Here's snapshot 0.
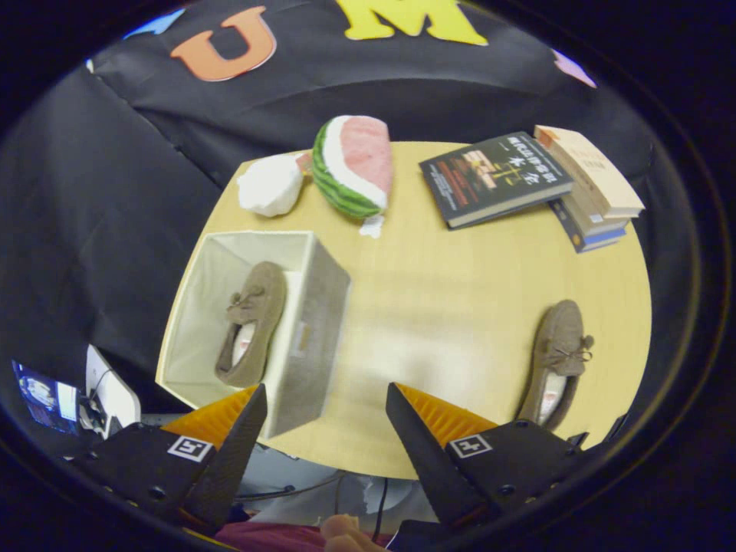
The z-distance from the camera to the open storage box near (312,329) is 277 mm.
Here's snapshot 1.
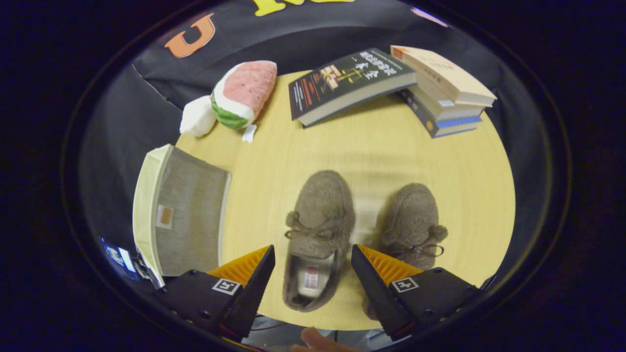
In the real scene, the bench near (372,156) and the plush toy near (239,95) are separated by 328 mm, point to point.
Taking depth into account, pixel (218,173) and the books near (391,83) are 400 mm apart.
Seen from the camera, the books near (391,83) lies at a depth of 213 mm.
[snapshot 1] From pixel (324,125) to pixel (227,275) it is 328 mm.
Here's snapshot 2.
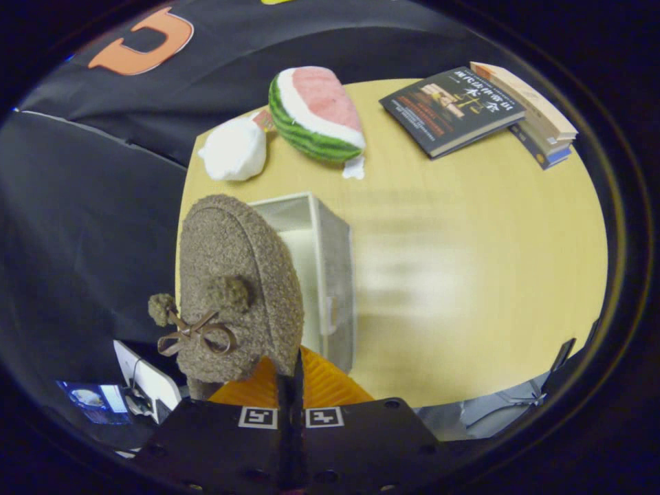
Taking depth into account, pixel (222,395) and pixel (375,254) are 308 mm apart.
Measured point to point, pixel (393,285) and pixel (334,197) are 197 mm apart.
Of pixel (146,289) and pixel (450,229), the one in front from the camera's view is pixel (450,229).
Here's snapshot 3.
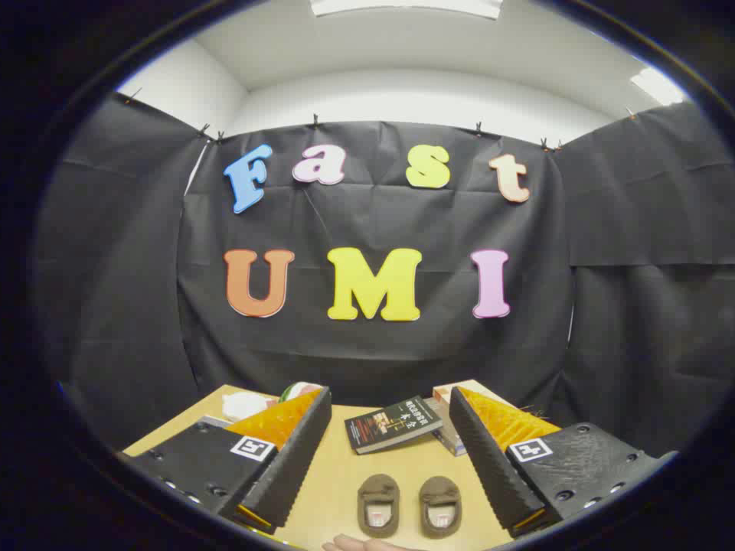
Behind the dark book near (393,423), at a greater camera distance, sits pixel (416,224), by 391 mm.
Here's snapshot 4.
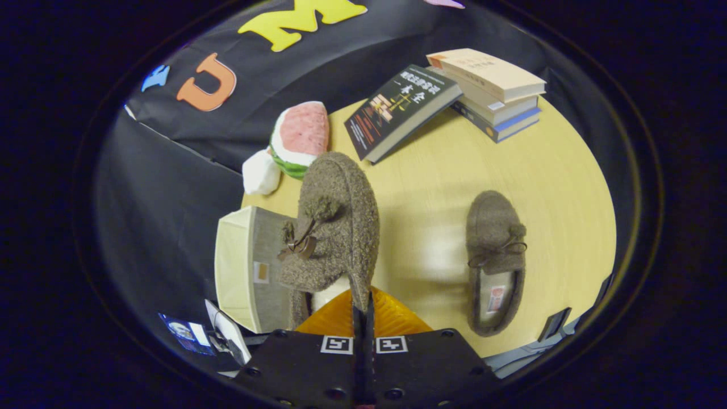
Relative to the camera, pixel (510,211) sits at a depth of 189 mm.
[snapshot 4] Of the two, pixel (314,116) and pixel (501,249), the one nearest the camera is pixel (501,249).
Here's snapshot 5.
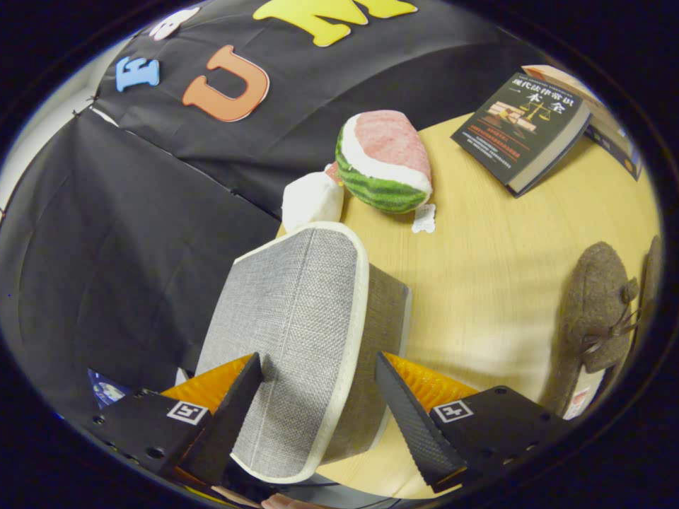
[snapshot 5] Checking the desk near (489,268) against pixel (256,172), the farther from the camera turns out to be pixel (256,172).
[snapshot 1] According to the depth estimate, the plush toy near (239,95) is 278 mm from the camera.
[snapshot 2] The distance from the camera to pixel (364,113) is 394 mm.
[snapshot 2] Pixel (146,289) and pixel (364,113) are 1106 mm apart.
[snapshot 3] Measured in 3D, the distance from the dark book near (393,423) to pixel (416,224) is 821 mm.
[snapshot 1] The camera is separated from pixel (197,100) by 347 mm.
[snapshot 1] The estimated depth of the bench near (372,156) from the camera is 270 mm.
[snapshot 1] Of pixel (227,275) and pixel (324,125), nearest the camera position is pixel (227,275).
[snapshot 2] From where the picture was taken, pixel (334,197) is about 383 mm away.
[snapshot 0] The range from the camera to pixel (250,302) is 359 mm.
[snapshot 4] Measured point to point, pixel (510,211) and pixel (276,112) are 836 mm apart.
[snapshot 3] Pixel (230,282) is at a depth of 971 mm.
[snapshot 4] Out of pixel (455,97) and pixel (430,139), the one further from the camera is pixel (430,139).
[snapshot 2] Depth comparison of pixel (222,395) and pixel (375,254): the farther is pixel (375,254).
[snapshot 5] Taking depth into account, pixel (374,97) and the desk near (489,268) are 561 mm apart.
